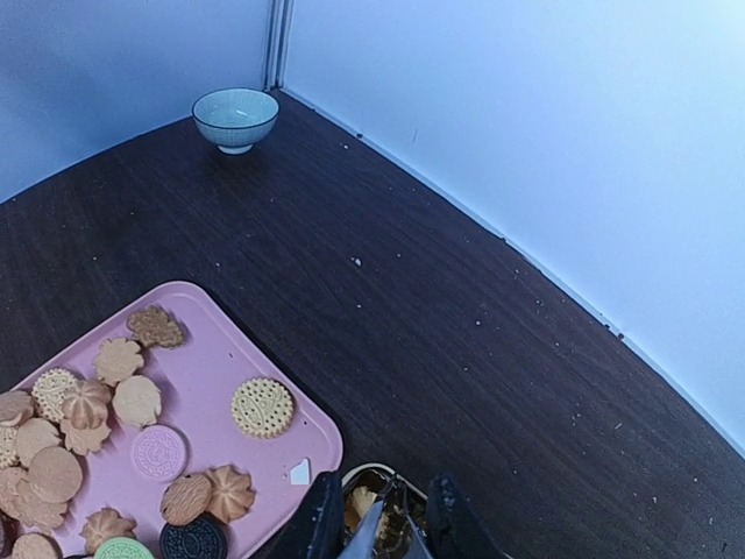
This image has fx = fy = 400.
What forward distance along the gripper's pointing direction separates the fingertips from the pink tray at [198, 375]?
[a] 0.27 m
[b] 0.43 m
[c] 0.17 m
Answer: [c]
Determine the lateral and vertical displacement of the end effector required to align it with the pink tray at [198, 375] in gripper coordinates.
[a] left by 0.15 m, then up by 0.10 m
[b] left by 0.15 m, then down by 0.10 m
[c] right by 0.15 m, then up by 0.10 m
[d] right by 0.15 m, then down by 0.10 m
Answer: [b]
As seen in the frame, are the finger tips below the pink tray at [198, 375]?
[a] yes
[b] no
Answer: [a]
